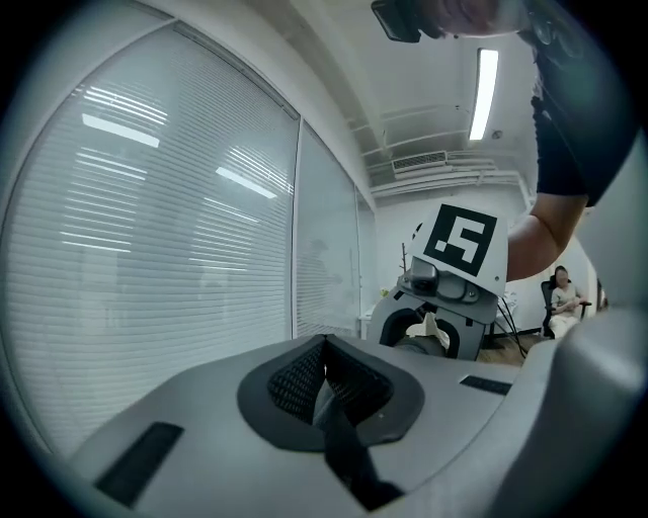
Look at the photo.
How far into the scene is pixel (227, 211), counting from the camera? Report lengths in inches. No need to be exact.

around 20 inches

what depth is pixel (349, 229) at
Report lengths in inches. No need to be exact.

around 60 inches

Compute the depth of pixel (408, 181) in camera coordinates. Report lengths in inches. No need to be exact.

around 90 inches

